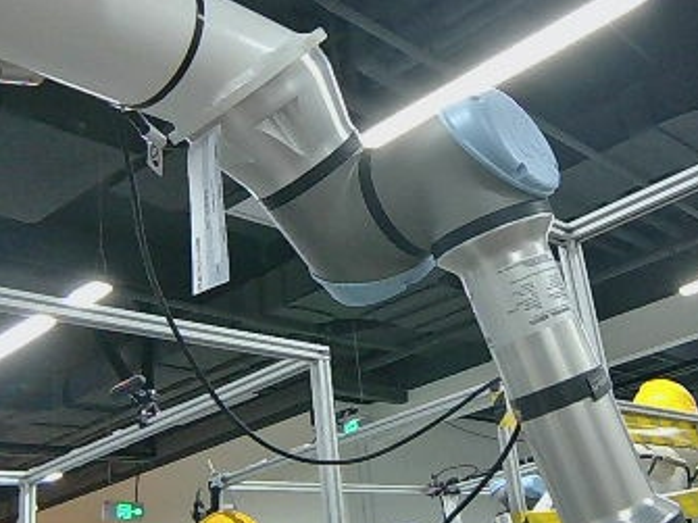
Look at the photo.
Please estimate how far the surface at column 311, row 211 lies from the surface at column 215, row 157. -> 9.9 centimeters or so.
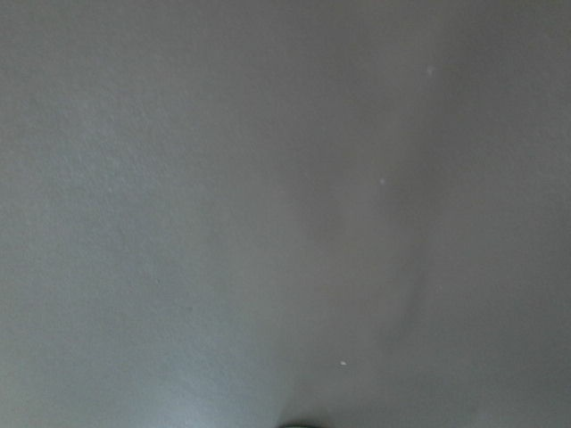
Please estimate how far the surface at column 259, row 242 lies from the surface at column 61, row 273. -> 11.9 centimeters or so.
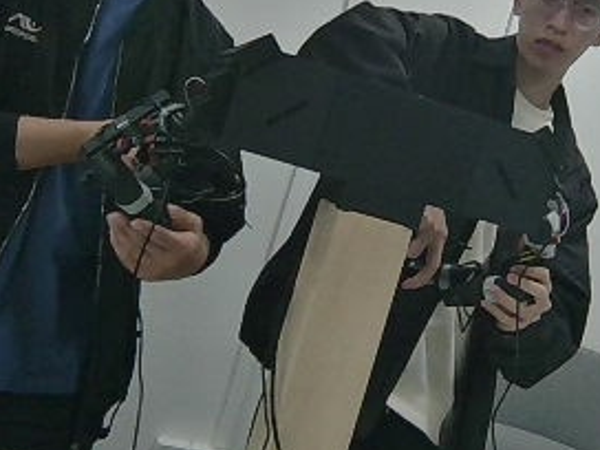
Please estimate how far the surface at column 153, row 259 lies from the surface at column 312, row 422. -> 31.1 centimeters or so.
